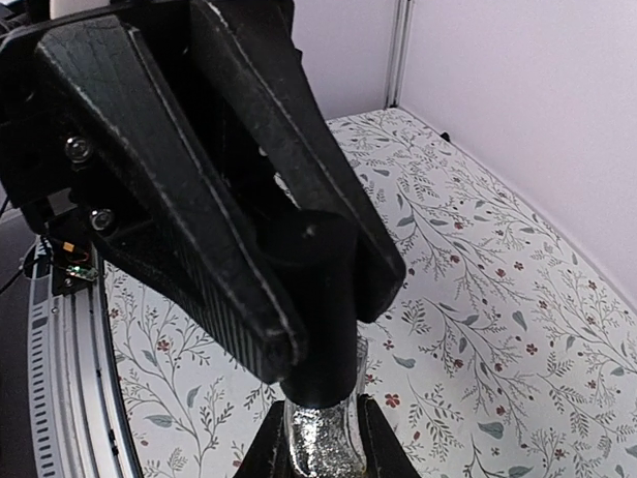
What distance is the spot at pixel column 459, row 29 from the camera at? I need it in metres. about 0.592 metres
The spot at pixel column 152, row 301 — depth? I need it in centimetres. about 42.3 centimetres
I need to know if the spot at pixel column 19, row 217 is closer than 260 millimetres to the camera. nope
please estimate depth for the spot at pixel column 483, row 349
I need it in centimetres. about 38.6 centimetres
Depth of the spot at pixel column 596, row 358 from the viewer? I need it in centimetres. about 36.2 centimetres
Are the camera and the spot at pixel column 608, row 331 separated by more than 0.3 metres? yep
